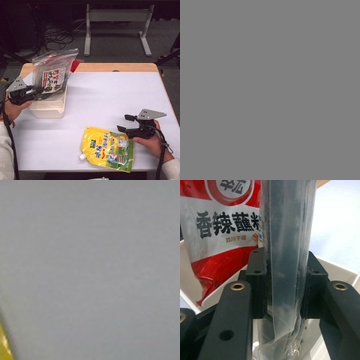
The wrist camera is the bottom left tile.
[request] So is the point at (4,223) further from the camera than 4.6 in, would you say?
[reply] yes
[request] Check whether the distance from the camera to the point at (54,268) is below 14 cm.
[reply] no
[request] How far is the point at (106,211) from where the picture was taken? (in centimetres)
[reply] Close to 25.7 cm.
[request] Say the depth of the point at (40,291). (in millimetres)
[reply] It's roughly 205 mm from the lens.
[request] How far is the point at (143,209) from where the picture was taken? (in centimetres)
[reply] I'd estimate 25.4 cm.
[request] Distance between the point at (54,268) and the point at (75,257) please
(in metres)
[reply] Just about 0.014 m.
